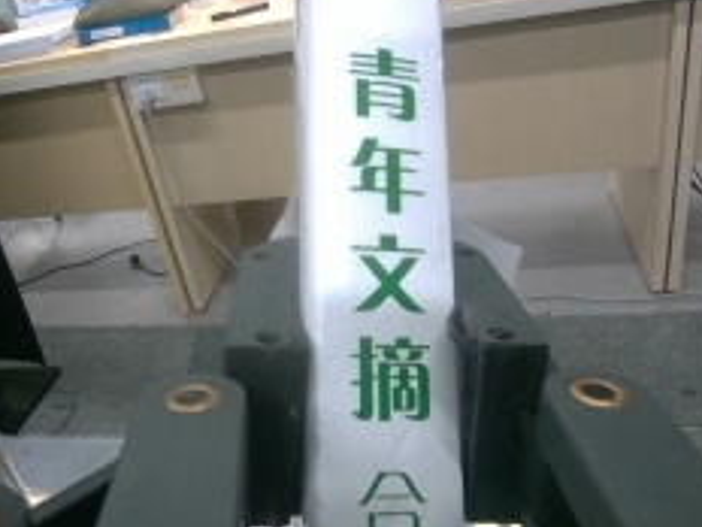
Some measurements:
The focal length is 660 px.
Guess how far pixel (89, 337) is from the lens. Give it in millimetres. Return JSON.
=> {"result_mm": 1769}
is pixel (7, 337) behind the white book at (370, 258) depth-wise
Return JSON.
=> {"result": true}
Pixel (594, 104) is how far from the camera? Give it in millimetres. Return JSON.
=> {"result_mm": 1382}
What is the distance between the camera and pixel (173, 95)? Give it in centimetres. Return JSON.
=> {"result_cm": 146.7}
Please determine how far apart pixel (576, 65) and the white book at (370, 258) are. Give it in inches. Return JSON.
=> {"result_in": 54.4}
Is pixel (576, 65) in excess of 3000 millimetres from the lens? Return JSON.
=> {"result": false}
